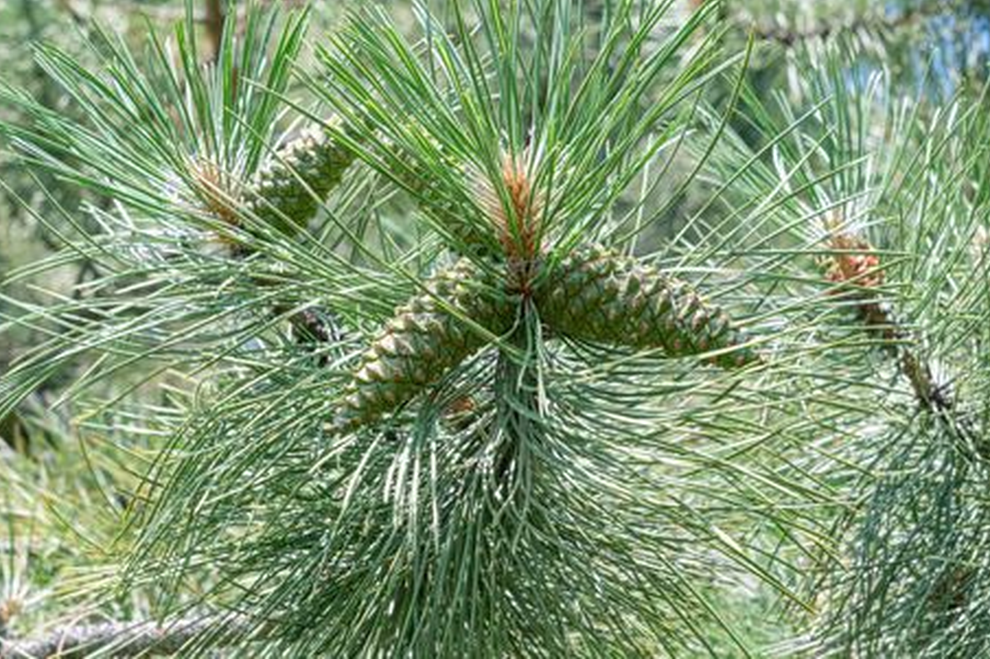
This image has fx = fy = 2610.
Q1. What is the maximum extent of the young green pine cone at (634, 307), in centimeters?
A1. 9.1 centimeters

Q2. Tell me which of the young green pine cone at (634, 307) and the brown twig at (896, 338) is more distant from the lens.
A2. The brown twig

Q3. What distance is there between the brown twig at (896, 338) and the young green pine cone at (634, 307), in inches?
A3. 9.9 inches

